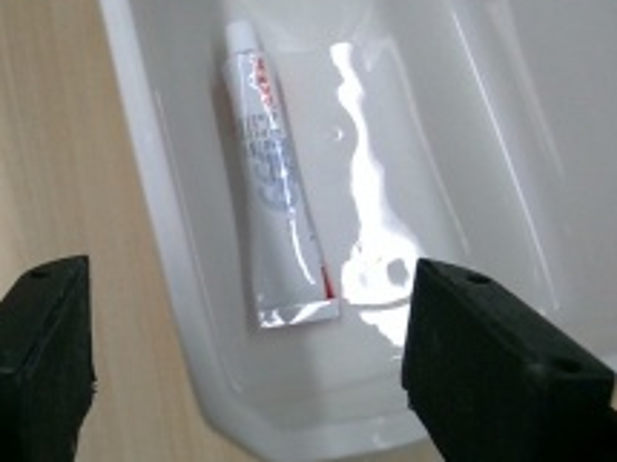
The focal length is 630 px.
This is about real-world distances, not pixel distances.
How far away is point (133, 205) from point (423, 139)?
13.7 cm

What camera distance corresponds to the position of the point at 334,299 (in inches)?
10.20

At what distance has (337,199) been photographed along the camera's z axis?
288 mm

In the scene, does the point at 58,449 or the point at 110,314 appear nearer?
the point at 58,449

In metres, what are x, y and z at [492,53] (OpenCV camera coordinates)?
(0.085, -0.085, 0.323)

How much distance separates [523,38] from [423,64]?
0.149 ft

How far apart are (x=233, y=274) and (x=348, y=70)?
114mm

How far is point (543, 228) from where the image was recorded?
0.998 feet

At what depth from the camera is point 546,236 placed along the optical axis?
11.93 inches

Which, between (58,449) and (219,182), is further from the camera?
(219,182)

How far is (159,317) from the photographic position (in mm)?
258

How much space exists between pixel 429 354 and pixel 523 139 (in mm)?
236

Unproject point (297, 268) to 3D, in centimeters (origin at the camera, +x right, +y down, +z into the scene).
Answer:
(-0.5, 1.5, 25.7)

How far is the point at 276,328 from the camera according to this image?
0.872 feet

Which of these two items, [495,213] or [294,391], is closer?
[294,391]

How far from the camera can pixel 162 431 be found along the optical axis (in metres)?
0.25

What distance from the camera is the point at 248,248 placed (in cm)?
26.7
